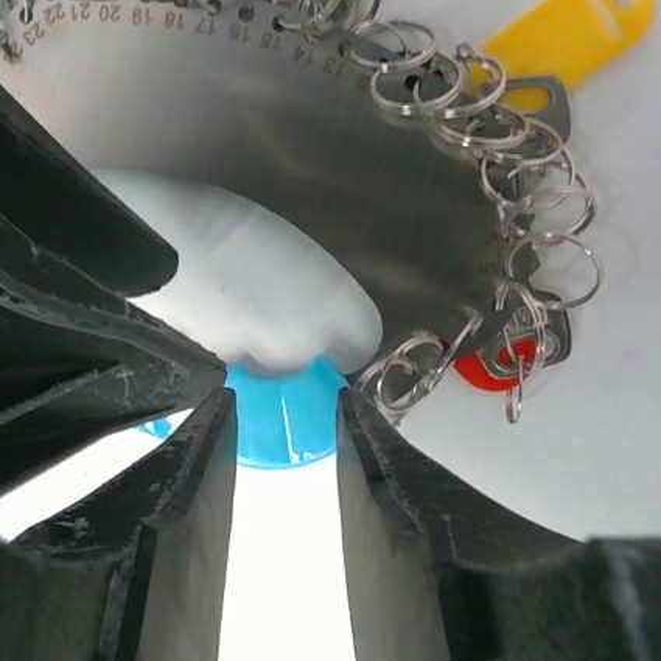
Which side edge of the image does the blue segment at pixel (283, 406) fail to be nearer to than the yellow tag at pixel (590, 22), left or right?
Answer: Right.
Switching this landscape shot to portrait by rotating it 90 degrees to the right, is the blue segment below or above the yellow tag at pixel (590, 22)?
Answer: Above.
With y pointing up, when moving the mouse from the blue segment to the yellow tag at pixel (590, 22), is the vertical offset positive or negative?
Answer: Positive.
